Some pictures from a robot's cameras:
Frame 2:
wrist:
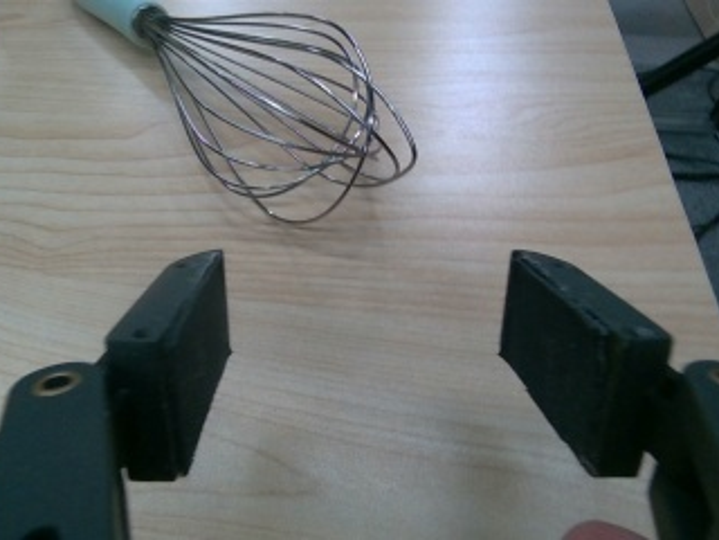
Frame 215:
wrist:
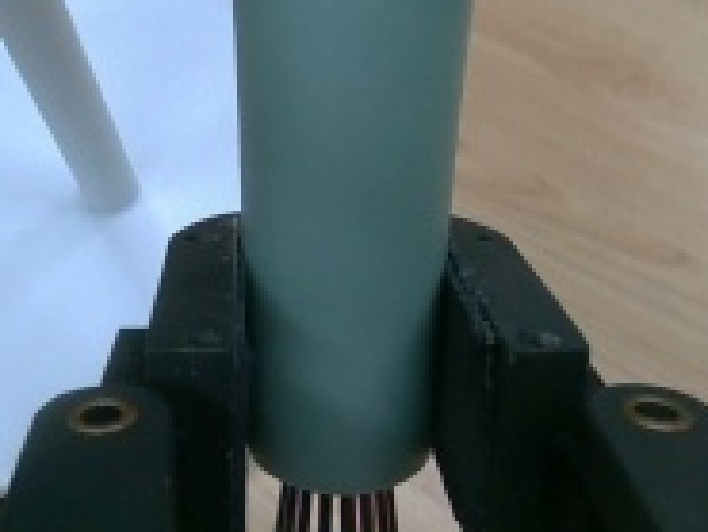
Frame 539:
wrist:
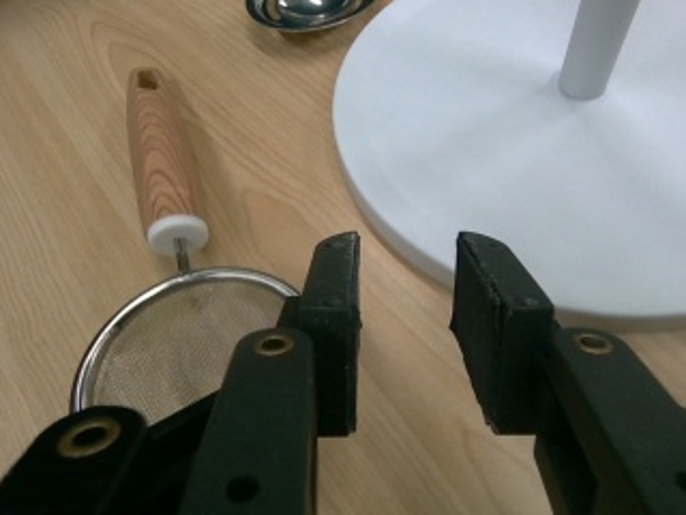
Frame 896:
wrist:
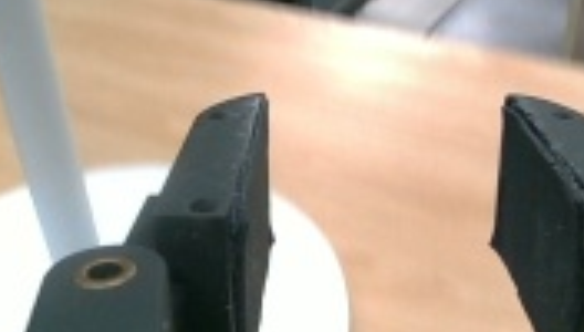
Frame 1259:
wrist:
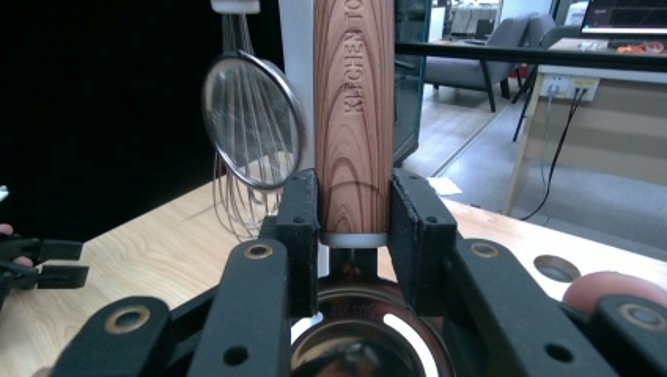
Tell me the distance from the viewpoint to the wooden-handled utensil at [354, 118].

Around 96 mm

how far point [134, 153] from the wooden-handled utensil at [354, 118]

Around 1228 mm

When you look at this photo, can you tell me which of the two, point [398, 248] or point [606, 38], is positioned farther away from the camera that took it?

Point [606, 38]

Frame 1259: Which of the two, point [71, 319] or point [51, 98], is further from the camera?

Point [51, 98]

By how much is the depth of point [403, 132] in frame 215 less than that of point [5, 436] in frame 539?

84 mm

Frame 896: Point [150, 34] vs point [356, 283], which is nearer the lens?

Point [356, 283]

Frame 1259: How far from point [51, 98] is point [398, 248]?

Around 1149 mm

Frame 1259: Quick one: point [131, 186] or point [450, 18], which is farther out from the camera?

Point [450, 18]

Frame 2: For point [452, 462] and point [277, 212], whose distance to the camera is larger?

Point [277, 212]

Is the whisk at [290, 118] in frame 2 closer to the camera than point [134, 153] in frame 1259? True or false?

True

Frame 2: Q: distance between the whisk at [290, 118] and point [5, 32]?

Around 197 mm

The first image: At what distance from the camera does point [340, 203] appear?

Around 171 mm

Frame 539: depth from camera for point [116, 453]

Around 56 mm

